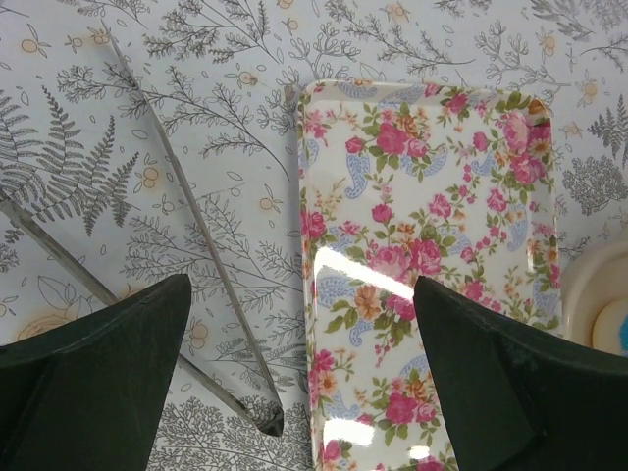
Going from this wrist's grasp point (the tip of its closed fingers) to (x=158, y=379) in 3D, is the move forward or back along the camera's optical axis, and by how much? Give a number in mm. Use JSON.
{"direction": "back", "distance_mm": 31}

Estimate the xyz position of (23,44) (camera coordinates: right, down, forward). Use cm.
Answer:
(-17.7, -12.1, 23.8)

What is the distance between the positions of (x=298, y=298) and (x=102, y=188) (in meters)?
0.149

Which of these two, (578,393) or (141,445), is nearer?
(578,393)

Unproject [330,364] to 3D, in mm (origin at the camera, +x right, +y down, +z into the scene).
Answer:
(17, 90, 275)

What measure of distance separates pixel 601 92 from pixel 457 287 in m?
0.233

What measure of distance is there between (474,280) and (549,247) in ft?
0.234

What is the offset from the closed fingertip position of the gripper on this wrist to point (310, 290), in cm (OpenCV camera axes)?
(0.4, 1.8, 11.8)

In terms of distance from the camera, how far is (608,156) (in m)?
0.347

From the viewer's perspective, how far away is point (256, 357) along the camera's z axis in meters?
0.262

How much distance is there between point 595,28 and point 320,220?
1.042 feet

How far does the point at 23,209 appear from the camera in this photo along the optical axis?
0.770 feet

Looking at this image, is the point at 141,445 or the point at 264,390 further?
the point at 264,390

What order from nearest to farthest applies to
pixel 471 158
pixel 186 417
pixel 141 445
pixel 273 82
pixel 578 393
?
pixel 578 393 < pixel 141 445 < pixel 186 417 < pixel 273 82 < pixel 471 158

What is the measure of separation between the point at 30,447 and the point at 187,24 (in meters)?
0.270

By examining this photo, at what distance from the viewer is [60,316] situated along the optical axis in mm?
238

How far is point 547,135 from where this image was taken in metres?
0.311

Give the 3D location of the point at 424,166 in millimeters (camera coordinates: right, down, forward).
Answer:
(91, -56, 297)

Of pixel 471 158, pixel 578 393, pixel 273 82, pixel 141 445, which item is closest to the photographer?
pixel 578 393

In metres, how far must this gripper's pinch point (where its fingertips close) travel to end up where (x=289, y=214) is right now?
0.130

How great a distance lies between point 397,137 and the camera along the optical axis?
29.2 centimetres

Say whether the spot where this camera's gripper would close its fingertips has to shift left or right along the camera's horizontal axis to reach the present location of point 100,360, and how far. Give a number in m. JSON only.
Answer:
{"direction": "left", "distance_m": 0.045}

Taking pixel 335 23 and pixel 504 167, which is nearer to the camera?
pixel 335 23

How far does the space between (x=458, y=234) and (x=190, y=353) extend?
0.715ft

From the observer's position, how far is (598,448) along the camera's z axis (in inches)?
2.39

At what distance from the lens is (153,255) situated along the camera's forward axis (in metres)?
0.252

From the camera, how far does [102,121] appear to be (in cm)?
24.7
